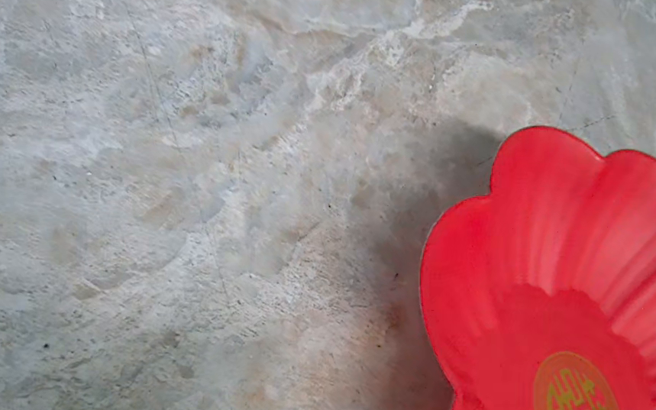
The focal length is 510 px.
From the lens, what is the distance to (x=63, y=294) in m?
0.19

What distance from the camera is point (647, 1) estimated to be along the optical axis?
1.646 feet

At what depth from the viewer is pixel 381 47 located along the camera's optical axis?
0.32 metres

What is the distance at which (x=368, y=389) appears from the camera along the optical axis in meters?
0.21

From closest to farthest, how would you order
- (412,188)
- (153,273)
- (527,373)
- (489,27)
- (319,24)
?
(153,273)
(527,373)
(412,188)
(319,24)
(489,27)

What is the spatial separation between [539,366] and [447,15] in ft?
0.72

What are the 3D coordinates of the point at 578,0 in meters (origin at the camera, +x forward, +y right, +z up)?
(0.449, 0.201, 0.148)

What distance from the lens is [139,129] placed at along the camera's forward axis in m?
0.23

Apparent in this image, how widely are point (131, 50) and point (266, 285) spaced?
0.386 feet

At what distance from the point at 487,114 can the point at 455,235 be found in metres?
0.15

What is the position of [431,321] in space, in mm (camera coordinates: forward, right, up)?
(184, 38, -41)

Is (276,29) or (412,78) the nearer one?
(276,29)

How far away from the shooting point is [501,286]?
26.6 centimetres

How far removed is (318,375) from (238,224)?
0.07m

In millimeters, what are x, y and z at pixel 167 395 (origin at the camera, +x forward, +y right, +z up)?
(184, -60, -67)

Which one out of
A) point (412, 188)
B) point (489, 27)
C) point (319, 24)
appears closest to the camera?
point (412, 188)

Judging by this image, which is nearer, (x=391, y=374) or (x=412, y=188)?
(x=391, y=374)

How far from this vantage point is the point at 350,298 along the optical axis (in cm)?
23.4

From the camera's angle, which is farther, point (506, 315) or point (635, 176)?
point (635, 176)

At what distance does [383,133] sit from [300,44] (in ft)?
0.20

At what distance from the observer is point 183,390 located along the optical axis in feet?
0.61

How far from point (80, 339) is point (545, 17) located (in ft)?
1.26

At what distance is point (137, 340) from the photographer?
0.621 feet
